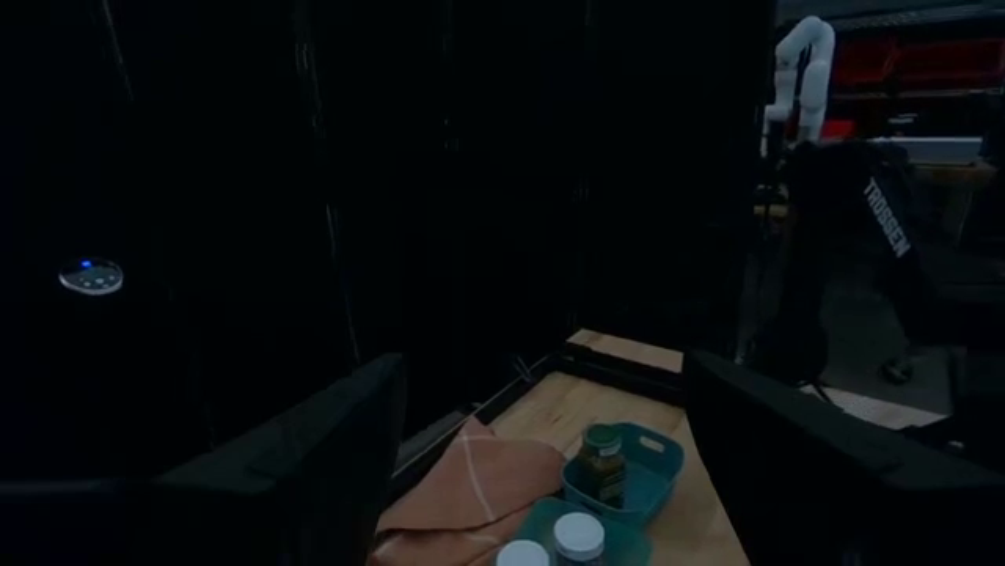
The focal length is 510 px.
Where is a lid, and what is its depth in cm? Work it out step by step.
Position in the image: (577, 527)
Opposite edges: (555, 536), (603, 536)
Size in pixels = 603 - 555 = 48 px
Physical size ~ 4.4 cm
Depth = focal length * physical size / size in pixels = 510 * 4.4 / 48 = 46.8 cm
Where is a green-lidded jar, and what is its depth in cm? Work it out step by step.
Position in the image: (602, 481)
Opposite edges: (581, 465), (623, 467)
Size in pixels = sqrt((623 - 581)**2 + (467 - 465)**2) = 42 px
Physical size ~ 4.8 cm
Depth = focal length * physical size / size in pixels = 510 * 4.8 / 42 = 58.3 cm
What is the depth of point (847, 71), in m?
3.519
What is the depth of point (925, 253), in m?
0.450
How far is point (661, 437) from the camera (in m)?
0.657
